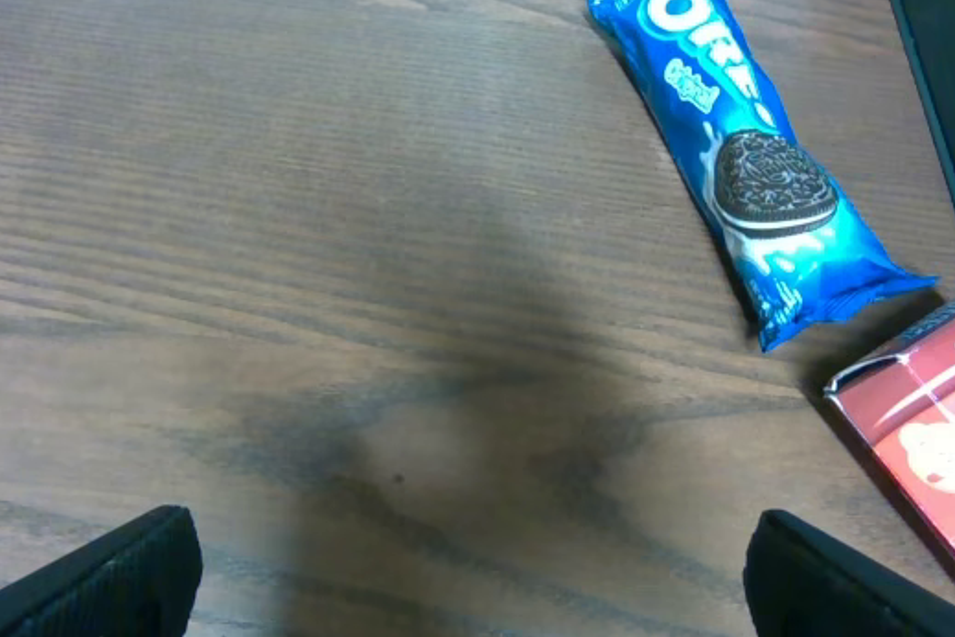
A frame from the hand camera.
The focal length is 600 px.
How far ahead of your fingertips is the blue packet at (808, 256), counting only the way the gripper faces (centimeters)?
Looks like 11.7 cm.
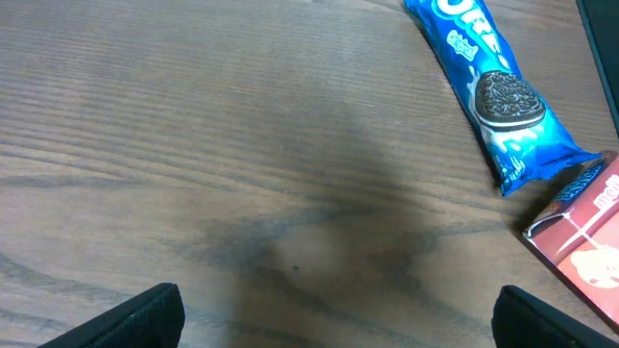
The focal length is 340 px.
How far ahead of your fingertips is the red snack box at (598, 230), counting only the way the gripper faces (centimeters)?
Looks like 7.6 cm.
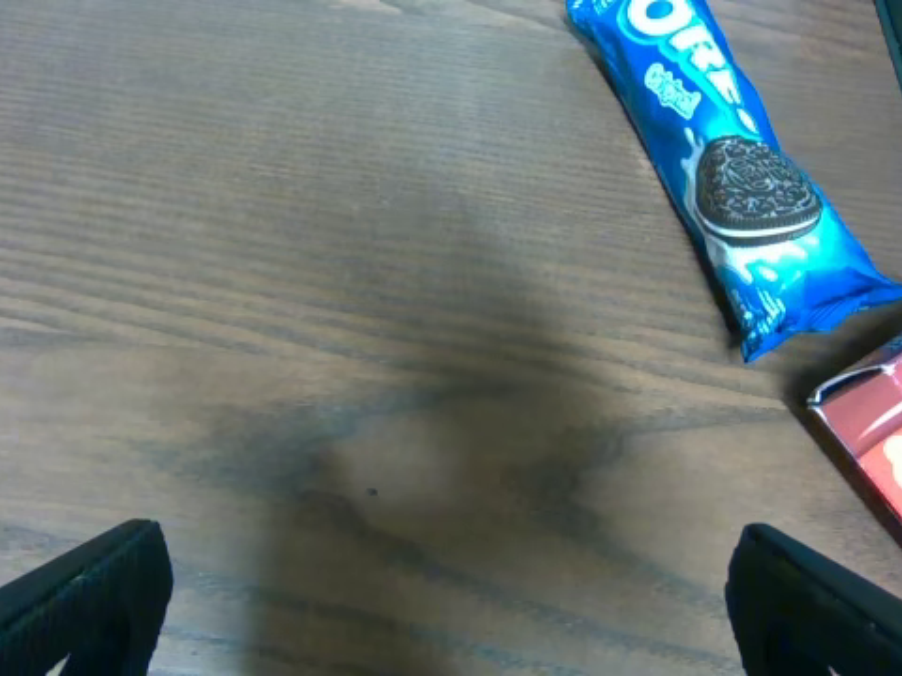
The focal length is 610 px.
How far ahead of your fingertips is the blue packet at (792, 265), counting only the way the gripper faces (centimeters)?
Looks like 11.7 cm.
